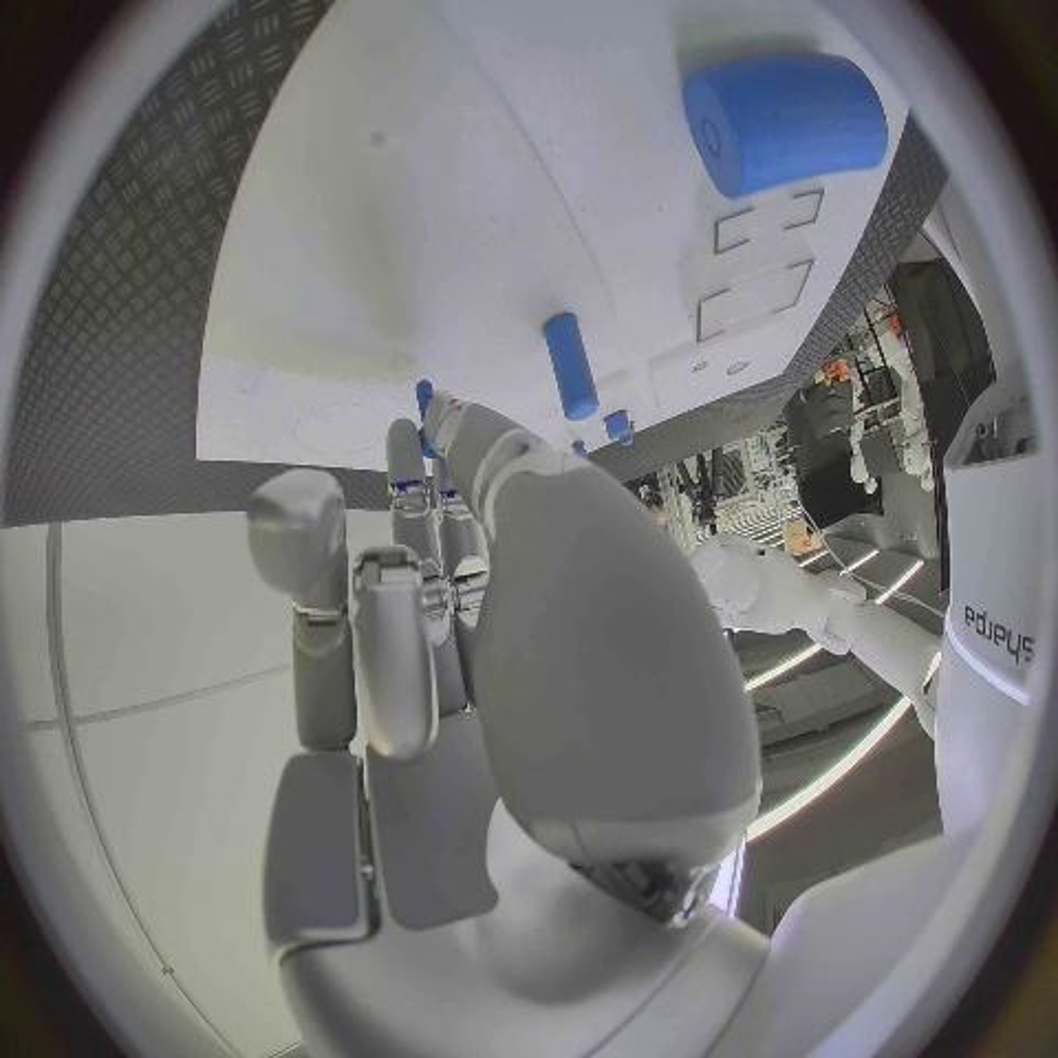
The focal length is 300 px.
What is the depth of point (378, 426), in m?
0.192
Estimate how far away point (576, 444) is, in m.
0.297
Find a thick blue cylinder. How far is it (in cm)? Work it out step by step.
Position in the image: (571, 364)
Endpoints: (558, 317), (584, 417)
Size in the image = √((584 - 558)² + (417 - 317)²) = 103 px
Actual size ≈ 4.2 cm
Distance = focal length · actual size / size in the image = 300 · 4.2 / 103 = 12.2 cm
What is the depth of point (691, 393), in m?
0.257
